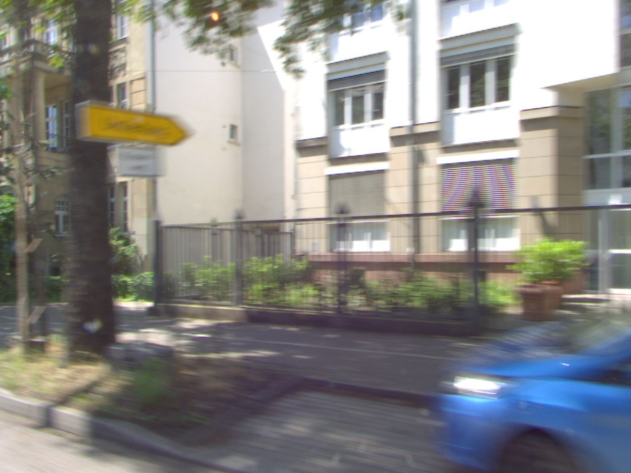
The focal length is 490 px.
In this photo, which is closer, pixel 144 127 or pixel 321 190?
pixel 144 127

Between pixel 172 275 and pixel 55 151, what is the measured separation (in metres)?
15.4

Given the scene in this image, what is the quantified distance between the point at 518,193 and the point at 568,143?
172 centimetres

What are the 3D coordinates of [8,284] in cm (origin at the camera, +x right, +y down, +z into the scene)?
(-956, 146, 1580)

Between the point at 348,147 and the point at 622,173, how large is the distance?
7.93 m

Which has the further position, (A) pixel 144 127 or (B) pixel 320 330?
(B) pixel 320 330

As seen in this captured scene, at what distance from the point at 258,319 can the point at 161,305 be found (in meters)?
2.81

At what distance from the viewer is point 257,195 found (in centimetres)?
2518

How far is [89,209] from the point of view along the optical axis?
6041 mm

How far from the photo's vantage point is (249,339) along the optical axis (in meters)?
8.05

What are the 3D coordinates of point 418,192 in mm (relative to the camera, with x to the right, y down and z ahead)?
(3049, -1258, 14387)

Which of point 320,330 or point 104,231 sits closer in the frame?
point 104,231

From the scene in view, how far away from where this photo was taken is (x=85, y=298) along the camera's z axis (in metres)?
6.10

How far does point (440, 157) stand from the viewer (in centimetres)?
1407

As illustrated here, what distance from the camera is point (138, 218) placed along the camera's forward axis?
2092cm

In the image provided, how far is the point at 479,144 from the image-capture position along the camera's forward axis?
1350cm

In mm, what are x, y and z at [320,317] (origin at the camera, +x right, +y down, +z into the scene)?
(97, 1457, 9158)

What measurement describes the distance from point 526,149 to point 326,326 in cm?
761

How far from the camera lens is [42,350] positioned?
6.35m

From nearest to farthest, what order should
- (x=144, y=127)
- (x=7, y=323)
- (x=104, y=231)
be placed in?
(x=144, y=127) < (x=104, y=231) < (x=7, y=323)

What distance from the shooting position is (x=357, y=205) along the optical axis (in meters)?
15.5

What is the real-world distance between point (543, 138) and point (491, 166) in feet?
4.84

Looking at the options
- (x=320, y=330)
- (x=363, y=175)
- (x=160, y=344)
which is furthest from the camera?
(x=363, y=175)
